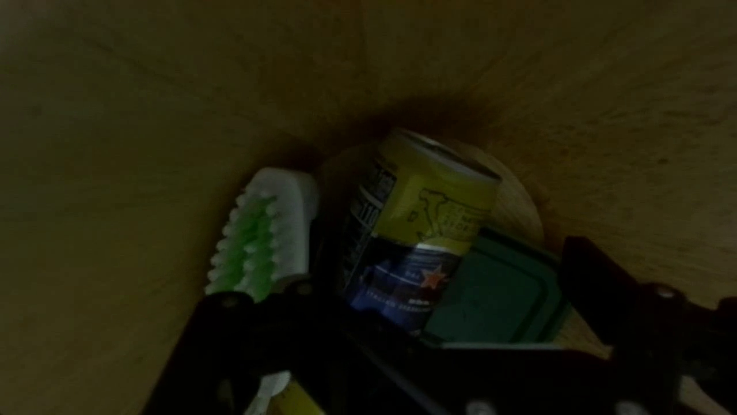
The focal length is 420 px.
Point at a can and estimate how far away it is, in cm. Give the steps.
Position in the image: (423, 200)
Edges: (351, 201), (461, 258)
Span in pixels = √((461 - 351)² + (258 - 201)²) = 124 px
True span ≈ 5.2 cm
Distance from the camera = focal length × true span / span in pixels = 420 × 5.2 / 124 = 17.6 cm
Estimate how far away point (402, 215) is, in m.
0.17
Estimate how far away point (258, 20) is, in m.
0.09
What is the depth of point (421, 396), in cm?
7.2
